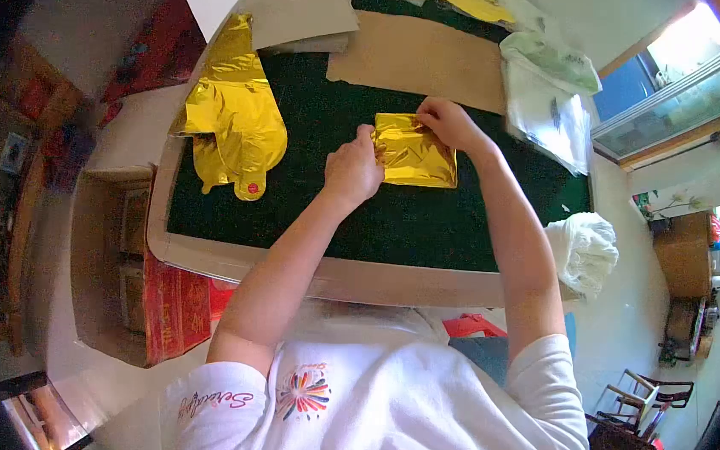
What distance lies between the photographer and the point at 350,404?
0.199 meters

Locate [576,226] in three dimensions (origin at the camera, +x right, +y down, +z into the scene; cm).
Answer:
(39.9, 0.1, 36.1)

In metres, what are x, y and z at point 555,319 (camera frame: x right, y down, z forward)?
(0.237, 0.115, 0.235)

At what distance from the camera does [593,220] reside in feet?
1.286

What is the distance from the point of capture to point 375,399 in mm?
208

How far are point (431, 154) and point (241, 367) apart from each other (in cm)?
37.7

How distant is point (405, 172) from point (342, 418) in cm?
32.5

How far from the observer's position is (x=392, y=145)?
379mm

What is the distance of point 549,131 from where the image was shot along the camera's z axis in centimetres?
41.0

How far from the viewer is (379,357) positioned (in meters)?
0.257

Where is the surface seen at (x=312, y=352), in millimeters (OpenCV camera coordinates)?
(-53, 141, 262)

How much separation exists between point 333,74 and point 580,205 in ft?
1.917

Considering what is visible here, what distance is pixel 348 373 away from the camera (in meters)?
0.232

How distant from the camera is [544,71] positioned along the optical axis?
41.7cm

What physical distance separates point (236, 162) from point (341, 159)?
0.170m

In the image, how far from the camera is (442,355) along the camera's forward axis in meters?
0.257

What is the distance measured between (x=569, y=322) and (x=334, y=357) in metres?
0.990

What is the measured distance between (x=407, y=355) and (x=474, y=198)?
0.259 metres
